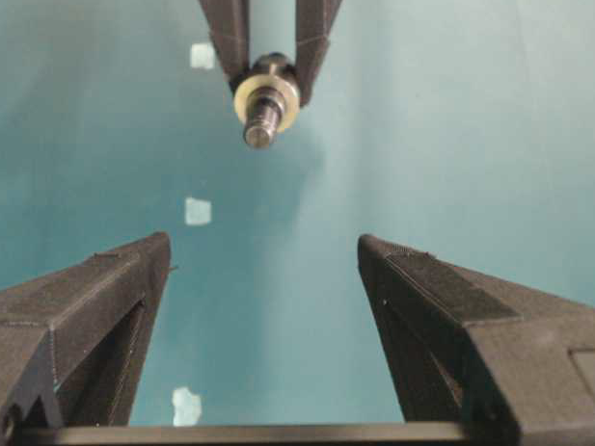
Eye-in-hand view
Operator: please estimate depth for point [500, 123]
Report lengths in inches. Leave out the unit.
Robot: 13.4
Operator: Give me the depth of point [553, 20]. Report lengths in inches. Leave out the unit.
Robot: 14.8
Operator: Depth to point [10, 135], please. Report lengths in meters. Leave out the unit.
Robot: 0.293
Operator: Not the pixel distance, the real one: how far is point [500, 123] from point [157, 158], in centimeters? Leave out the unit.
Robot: 18.7
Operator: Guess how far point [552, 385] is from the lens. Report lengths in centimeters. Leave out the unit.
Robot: 7.1
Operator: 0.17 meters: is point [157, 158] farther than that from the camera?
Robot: yes
